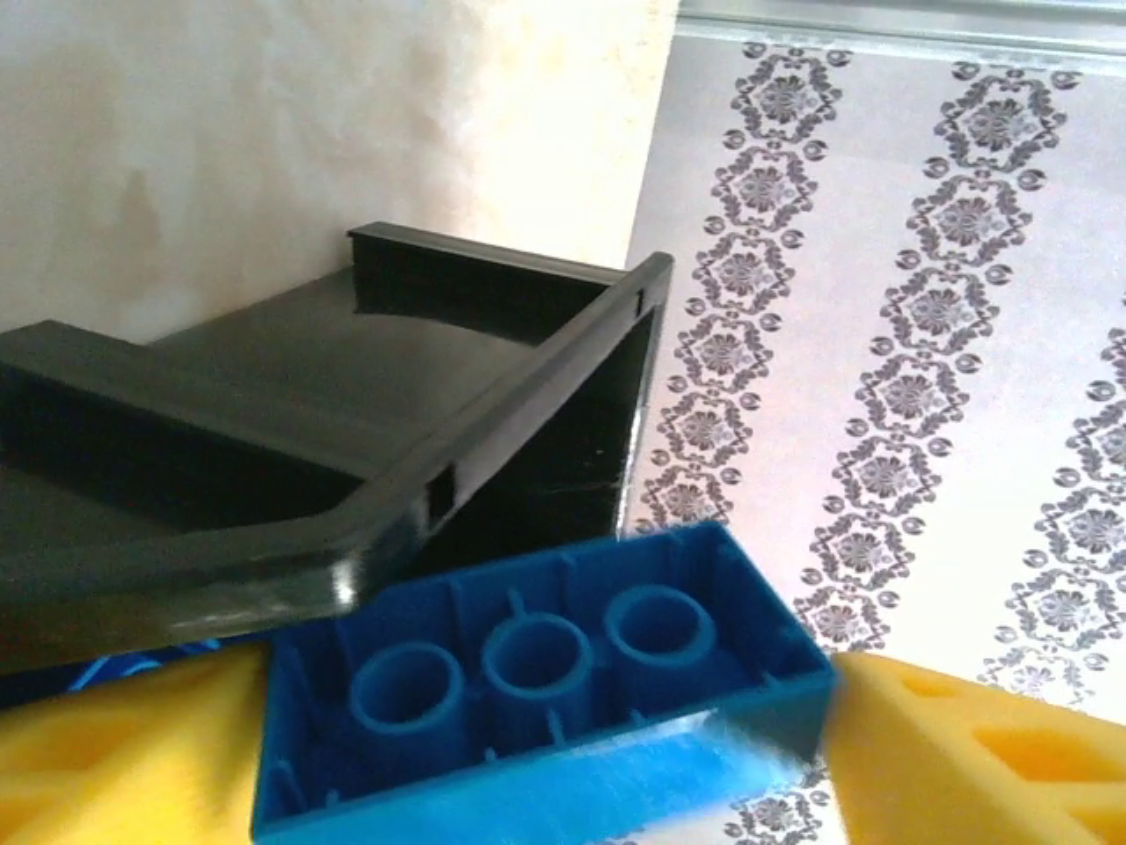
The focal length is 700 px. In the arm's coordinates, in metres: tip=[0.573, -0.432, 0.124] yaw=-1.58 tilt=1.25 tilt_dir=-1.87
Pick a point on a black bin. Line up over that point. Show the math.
Black bin: at (352, 439)
Where the gripper would land: (557, 681)
Error right in the picture ≈ 0.004 m
Error up in the picture ≈ 0.033 m
Picture right, in the arm's axes = (cos(yaw), sin(yaw)) = (cos(-1.58), sin(-1.58)) = (-0.009, -1.000)
Picture up, in the arm's axes = (-sin(yaw), cos(yaw)) = (1.000, -0.009)
Move = error right * picture right + error up * picture up = 0.004 * (-0.009, -1.000) + 0.033 * (1.000, -0.009) = (0.033, -0.004) m
Target = tip + move = (0.573, -0.432) + (0.033, -0.004) = (0.606, -0.436) m
Distance to move = sqrt(0.033^2 + (-0.004)^2) = 0.033 m
Lined up to begin with (within 0.02 m)? 0.033 >= 0.02, so no
